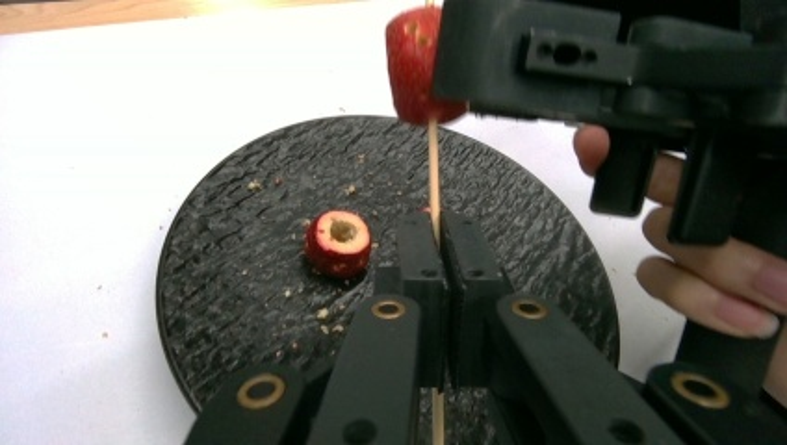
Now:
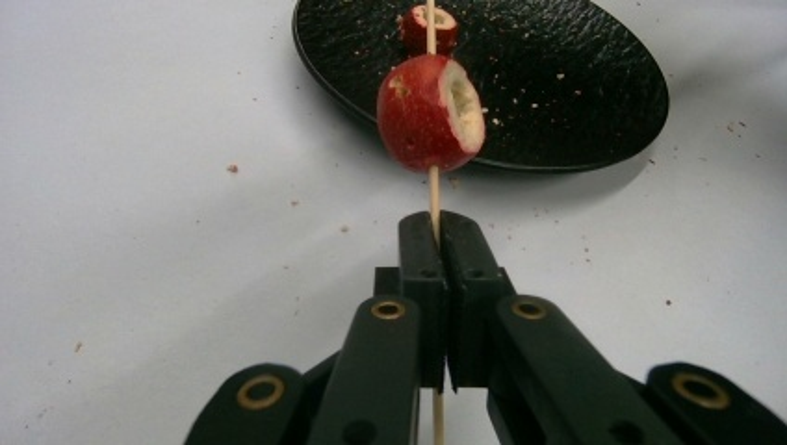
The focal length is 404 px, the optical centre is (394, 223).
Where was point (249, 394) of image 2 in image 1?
on the gripper
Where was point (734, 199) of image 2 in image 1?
out of view
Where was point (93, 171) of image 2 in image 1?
out of view
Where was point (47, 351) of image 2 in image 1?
out of view
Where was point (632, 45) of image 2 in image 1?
[585, 255]
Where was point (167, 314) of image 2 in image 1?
out of view
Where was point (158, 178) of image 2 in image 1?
out of view
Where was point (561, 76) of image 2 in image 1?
hidden
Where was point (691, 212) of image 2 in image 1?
out of view
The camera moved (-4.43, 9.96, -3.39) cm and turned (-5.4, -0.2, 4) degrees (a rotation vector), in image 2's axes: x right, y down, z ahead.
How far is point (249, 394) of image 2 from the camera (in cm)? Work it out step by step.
Same point in image 1: it moves with the camera, so can't triangulate
Depth by eye ≈ 5.5 cm
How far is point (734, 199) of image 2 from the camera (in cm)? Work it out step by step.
Same point in image 1: out of view, so can't triangulate
Depth by eye ≈ 20.6 cm
